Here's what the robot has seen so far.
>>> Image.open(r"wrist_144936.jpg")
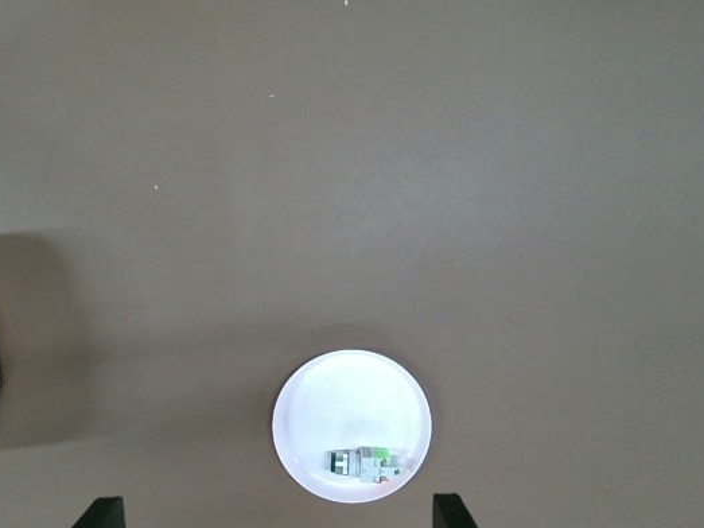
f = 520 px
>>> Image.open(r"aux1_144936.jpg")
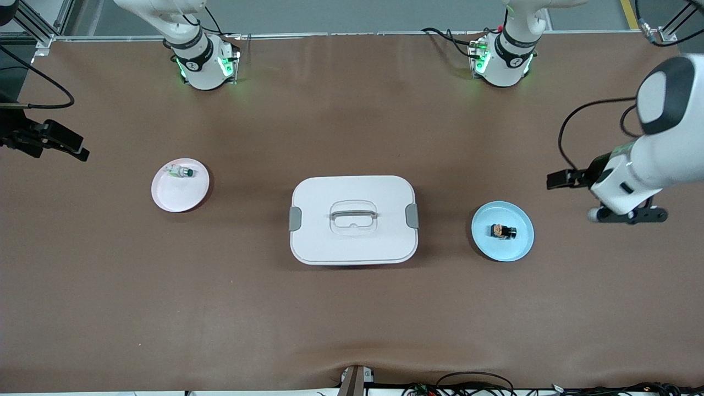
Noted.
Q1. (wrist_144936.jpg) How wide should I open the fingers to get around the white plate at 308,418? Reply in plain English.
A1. About 7.3 inches across.

